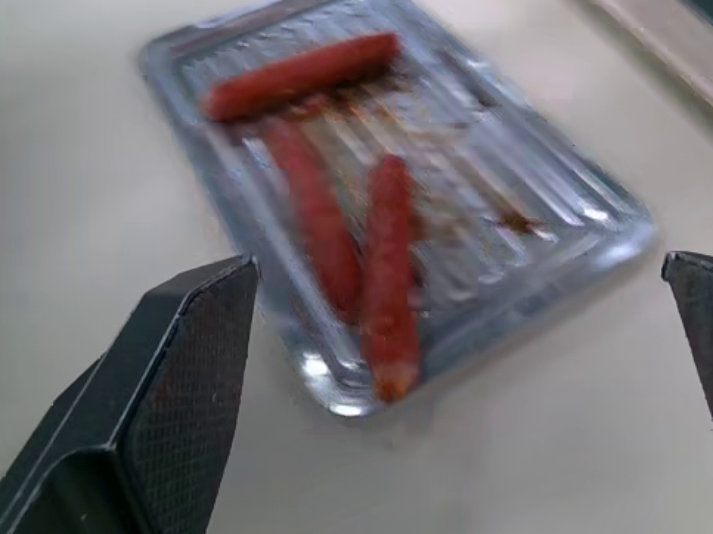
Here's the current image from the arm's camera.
Input: I need the depth offset of point column 226, row 120 relative to point column 464, row 382, please.
a. 3.0 inches
b. 1.5 inches
c. 5.8 inches
Output: a.
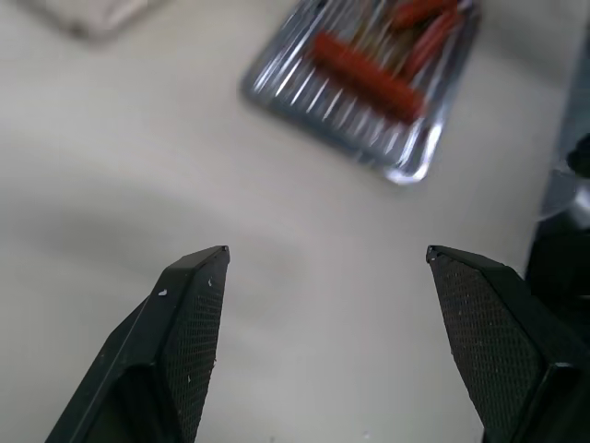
Input: I need the depth offset of point column 388, row 186 relative to point column 126, row 348, please.
a. 4.7 inches
b. 6.7 inches
c. 9.6 inches
Output: b.
